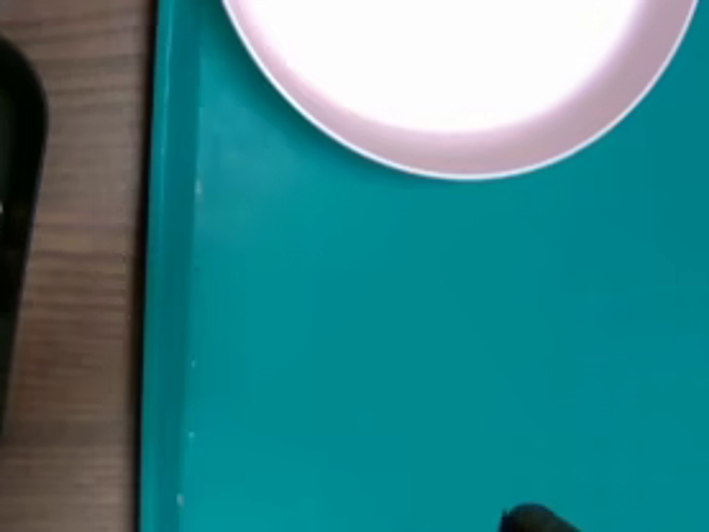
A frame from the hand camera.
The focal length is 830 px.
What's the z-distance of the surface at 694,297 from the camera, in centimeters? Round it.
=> 36 centimeters.
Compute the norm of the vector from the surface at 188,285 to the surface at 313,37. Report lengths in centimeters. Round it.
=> 10 centimeters.
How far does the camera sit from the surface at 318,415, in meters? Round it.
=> 0.31 meters.
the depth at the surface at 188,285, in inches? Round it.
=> 11 inches.
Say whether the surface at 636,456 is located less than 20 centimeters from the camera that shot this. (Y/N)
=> N.
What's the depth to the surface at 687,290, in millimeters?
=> 358 millimeters.
